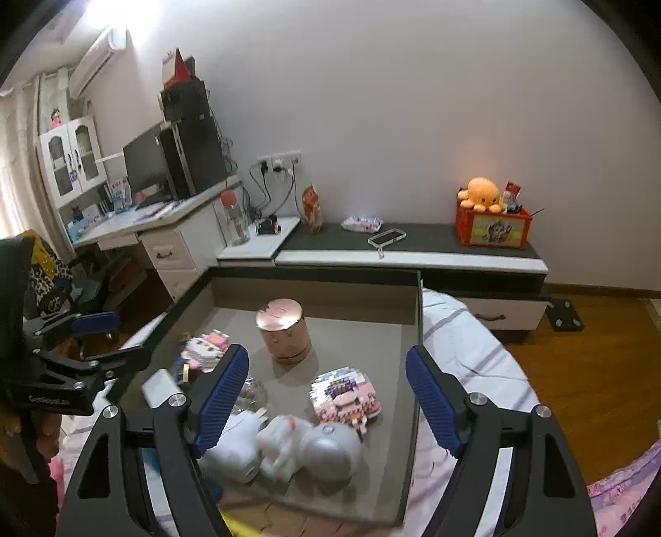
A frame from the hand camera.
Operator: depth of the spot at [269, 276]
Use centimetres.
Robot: 30.9 cm.
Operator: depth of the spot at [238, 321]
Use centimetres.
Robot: 31.4 cm.
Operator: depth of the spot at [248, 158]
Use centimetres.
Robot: 117.8 cm.
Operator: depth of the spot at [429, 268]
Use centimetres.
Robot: 88.5 cm.
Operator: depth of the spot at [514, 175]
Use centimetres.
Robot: 86.9 cm.
